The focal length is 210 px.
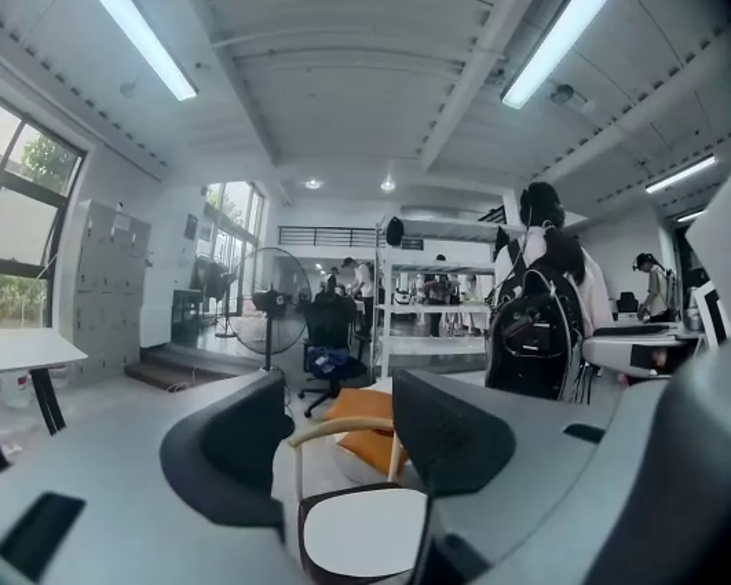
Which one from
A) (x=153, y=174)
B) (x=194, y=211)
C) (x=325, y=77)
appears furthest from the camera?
(x=194, y=211)

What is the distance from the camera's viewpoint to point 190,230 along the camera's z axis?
10.253 ft

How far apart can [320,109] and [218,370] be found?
3170 mm

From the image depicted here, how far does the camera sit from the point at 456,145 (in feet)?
7.37

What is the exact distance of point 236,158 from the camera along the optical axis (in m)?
2.31

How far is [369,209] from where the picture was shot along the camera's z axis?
21.001 feet

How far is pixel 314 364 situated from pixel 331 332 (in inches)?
20.17

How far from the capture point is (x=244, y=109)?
4.362 feet

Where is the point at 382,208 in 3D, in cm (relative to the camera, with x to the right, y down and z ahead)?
(57.3, -270.3, 645.2)

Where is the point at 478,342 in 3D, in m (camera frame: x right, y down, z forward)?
(1.358, 0.610, 2.409)

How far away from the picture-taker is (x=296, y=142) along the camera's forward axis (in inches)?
85.43

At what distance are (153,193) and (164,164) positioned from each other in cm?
50.9

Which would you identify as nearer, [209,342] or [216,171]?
[216,171]

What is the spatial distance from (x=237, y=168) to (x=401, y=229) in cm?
248.3

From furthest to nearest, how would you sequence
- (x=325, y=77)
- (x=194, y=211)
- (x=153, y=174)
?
(x=194, y=211), (x=153, y=174), (x=325, y=77)

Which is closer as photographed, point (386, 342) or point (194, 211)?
point (386, 342)

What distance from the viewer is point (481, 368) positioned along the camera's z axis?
9.024 ft

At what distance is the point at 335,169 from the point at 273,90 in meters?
1.28

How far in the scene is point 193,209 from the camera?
122.11 inches

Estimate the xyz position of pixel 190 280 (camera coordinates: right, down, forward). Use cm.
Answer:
(-343.7, -16.9, 332.1)

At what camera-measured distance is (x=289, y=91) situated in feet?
4.55

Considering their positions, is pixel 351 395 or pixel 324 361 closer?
pixel 351 395

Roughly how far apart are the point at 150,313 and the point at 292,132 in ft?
10.09
